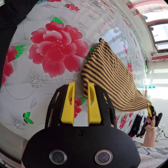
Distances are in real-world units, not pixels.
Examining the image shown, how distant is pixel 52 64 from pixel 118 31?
59.6 centimetres

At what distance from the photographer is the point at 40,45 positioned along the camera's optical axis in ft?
0.441

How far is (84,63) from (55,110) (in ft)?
0.566

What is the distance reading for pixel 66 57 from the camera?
17.6 centimetres

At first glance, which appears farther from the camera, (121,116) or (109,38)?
(121,116)

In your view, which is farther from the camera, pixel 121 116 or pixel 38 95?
pixel 121 116

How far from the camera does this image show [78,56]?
0.195 meters

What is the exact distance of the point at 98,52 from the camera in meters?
0.219

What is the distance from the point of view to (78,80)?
19.6 cm

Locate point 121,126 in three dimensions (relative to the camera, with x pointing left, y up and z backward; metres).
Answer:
(-0.317, -0.357, -0.408)

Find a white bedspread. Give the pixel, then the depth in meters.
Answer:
(47, 81), 0.150 meters

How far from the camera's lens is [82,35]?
0.205 m

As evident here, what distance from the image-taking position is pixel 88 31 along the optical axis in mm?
220

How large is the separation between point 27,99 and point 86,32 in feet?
1.028

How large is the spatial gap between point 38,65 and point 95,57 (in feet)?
0.593

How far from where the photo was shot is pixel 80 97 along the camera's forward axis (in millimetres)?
200

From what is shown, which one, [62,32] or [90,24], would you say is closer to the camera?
[62,32]

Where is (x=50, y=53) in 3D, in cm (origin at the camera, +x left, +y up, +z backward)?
(9.3, 8.3, -15.2)
